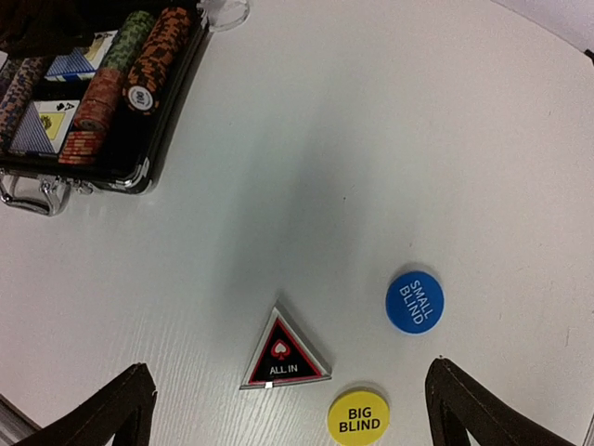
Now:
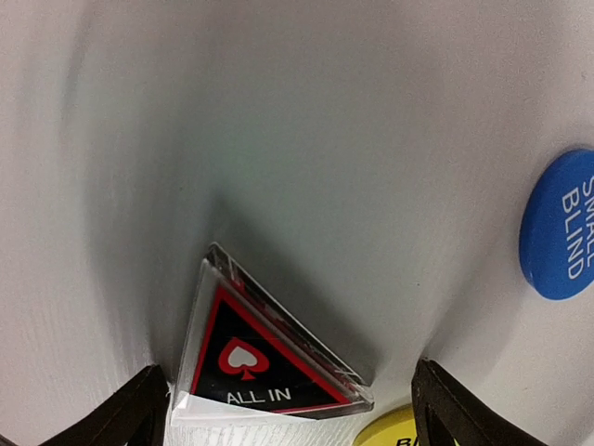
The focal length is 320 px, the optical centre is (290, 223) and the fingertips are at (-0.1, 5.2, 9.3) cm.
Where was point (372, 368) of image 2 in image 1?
[332, 363]
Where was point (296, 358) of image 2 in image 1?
[302, 350]
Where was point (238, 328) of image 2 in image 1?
[281, 335]
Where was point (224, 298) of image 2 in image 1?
[278, 322]
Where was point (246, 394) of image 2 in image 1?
[279, 367]
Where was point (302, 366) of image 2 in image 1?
[303, 354]
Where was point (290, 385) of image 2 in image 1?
[298, 363]
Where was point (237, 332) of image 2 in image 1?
[280, 337]
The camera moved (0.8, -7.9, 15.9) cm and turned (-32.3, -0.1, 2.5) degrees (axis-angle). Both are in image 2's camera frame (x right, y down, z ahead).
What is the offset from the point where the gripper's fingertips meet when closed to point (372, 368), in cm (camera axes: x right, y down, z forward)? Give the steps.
In image 1: (332, 363)
Lens distortion: significant, but it mostly cancels in the depth
With the camera's turn undone = (332, 363) rotated by (32.3, 0.1, -2.5) degrees = (331, 172)
Disparity in y = 172 − 368 = -196 px
Pixels from centre = 172 − 223 = -51 px
Depth = (focal length × move down − pixels from centre × move ahead) / disparity = (320 × (-7.9) − (-51) × 15.9) / (-196) = (-2528 − (-810.9)) / (-196) = -1717.1 / (-196) = 8.8 cm
Right of the camera ≈ 2.5 cm
Down from the camera ≈ 4.4 cm
From the fingertips = (right, down, depth) − fingertips = (2.5, 4.4, 8.8) − (-0.1, 5.2, 9.3) = (2.6, -0.8, -0.5) cm
Between the fingers? maybe
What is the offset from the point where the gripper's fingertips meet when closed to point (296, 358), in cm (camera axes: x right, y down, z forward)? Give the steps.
In image 1: (302, 350)
Lens distortion: small
With the camera's turn undone = (302, 350) rotated by (32.3, 0.1, -2.5) degrees = (303, 162)
Disparity in y = 162 − 358 = -196 px
Pixels from centre = 162 − 223 = -61 px
Depth = (focal length × move down − pixels from centre × move ahead) / disparity = (320 × (-7.9) − (-61) × 15.9) / (-196) = (-2528 − (-969.9)) / (-196) = -1558.1 / (-196) = 7.9 cm
Right of the camera ≈ 0.2 cm
Down from the camera ≈ 3.6 cm
From the fingertips = (right, down, depth) − fingertips = (0.2, 3.6, 7.9) − (-0.1, 5.2, 9.3) = (0.3, -1.6, -1.4) cm
Between the fingers? no
